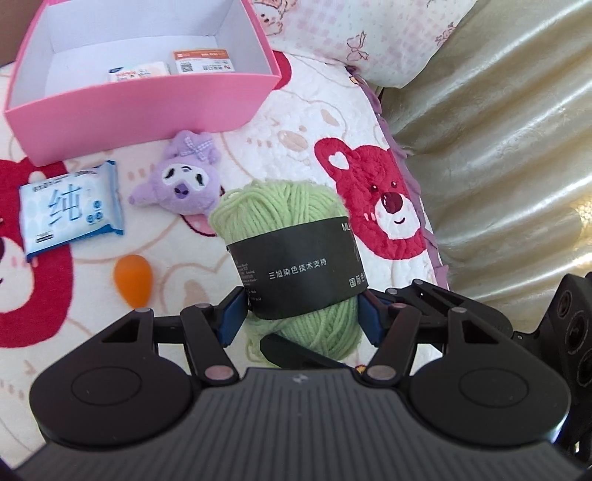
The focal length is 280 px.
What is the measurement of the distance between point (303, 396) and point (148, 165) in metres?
0.303

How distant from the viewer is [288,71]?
42.2 cm

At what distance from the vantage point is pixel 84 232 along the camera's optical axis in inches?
8.33

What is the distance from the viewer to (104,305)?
0.214 metres

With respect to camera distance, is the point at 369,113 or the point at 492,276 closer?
the point at 369,113

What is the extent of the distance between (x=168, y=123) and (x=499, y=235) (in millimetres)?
732

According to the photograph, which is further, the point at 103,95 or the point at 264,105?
the point at 264,105

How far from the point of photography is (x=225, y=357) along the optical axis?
0.068 meters

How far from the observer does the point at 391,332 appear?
0.266 feet

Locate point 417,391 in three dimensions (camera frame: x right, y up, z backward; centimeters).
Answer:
(2.7, -3.8, -5.1)

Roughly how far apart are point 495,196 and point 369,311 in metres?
0.653

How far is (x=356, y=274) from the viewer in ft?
0.449

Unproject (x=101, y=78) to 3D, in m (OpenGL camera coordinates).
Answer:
(-0.262, 0.199, -0.258)

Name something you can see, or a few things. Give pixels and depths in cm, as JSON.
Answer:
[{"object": "orange blob", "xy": [133, 275], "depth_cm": 21.8}, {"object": "wipes pack", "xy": [70, 207], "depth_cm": 20.5}, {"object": "pink box", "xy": [148, 107], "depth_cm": 22.2}, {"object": "bear quilt", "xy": [314, 122], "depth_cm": 41.6}, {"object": "green yarn ball", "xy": [281, 207], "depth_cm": 13.4}, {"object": "purple plush", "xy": [181, 185], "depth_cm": 26.1}]

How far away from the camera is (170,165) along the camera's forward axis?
0.858 ft

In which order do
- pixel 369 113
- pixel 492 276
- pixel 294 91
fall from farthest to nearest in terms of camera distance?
1. pixel 492 276
2. pixel 369 113
3. pixel 294 91

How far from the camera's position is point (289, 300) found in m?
0.124

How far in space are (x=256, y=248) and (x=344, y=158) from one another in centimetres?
33.0
